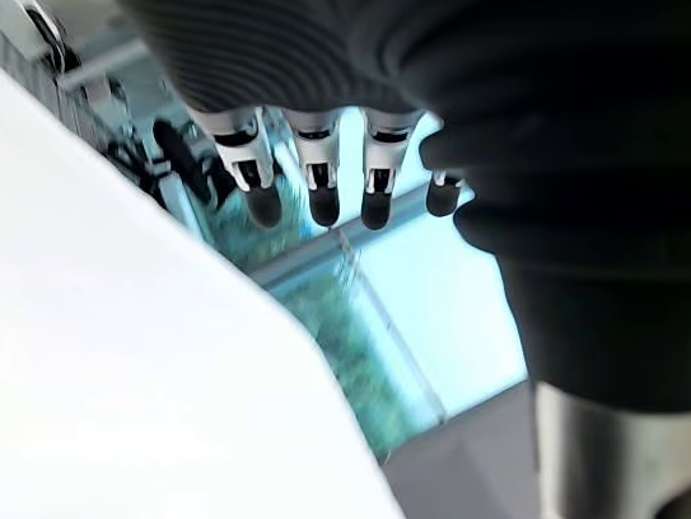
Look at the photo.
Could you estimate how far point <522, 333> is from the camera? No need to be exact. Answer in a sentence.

The depth is 7 centimeters.

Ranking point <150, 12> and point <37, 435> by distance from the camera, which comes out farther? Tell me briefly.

Farther: point <37, 435>

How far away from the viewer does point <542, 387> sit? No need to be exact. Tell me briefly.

Around 7 centimeters.

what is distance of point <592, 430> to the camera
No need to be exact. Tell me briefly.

6 centimeters, roughly.

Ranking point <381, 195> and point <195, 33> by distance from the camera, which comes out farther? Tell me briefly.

point <381, 195>

